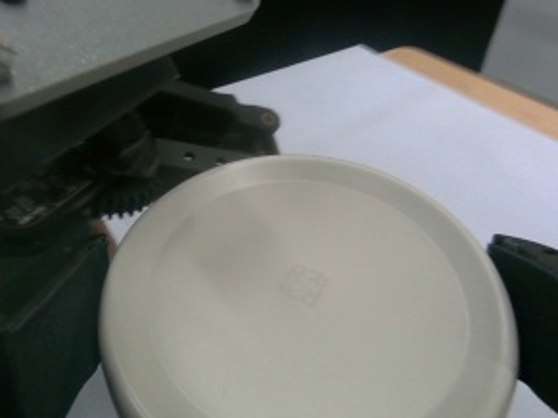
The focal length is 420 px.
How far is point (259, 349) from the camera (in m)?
0.073
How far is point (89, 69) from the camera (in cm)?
6.4
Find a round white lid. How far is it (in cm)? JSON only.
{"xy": [307, 332], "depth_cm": 7.5}
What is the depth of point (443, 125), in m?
0.427
